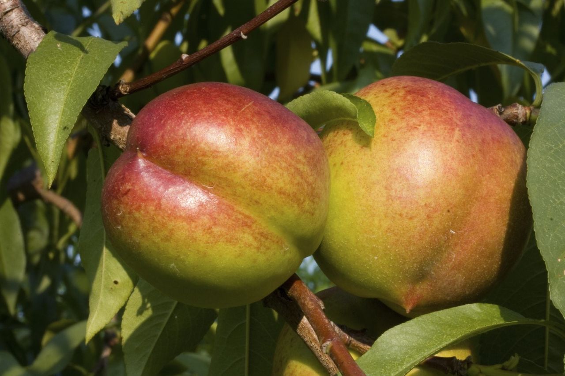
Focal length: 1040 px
Query: For this image, is the camera closer to the green leaf seen at 100,255 or not, when compared with the sunlit leaf seen at 62,88?
Result: Nope.
Query: Tell me the distance from the viewpoint to the nectarine with cleft seen at 217,194.
Result: 290 millimeters.
Query: What's the camera depth reading for pixel 160,140?
Result: 294 millimeters.
Query: distance camera pixel 279,176
Result: 293 millimeters.
Query: Depth estimate for pixel 194,283, please.
Result: 291 millimeters.
Query: Checking: how far is the sunlit leaf seen at 62,88 from the green leaf seen at 100,255?
Result: 93 millimeters.
Query: Any idea how far the nectarine with cleft seen at 217,194 is from pixel 279,176?
Result: 18 millimeters.
